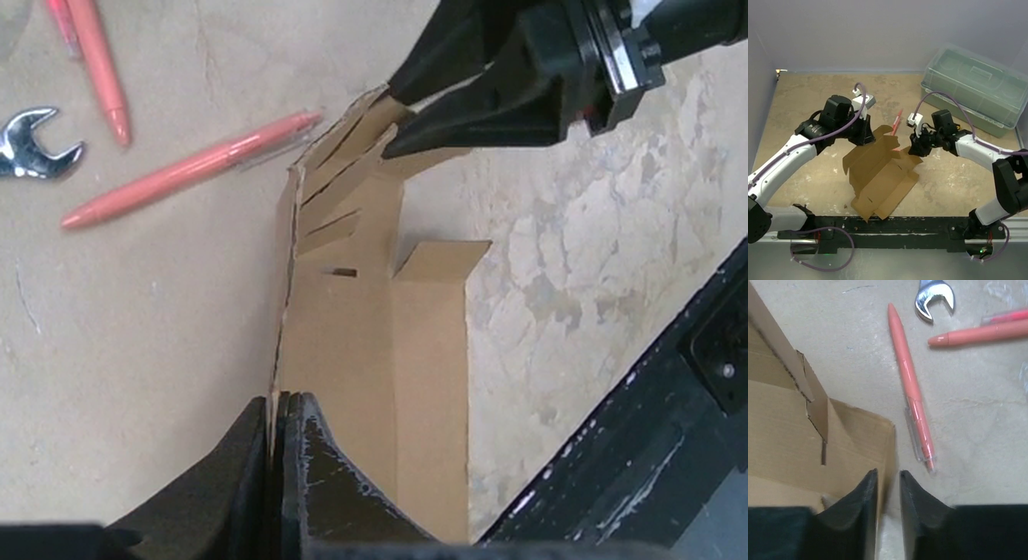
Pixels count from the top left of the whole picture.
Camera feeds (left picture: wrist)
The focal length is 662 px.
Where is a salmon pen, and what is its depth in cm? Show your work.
Location: (190, 166)
Opposite edges: (62, 226), (319, 115)
Span in the image = √((319 - 62)² + (226 - 115)²) = 280 px
Real span ≈ 14.4 cm
Depth = focal length × real span / span in the image = 662 × 14.4 / 280 = 34.0 cm
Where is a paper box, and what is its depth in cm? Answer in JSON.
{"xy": [378, 381], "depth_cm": 36.0}
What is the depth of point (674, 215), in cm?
45.9
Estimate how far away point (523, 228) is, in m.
0.41
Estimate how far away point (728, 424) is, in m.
0.47
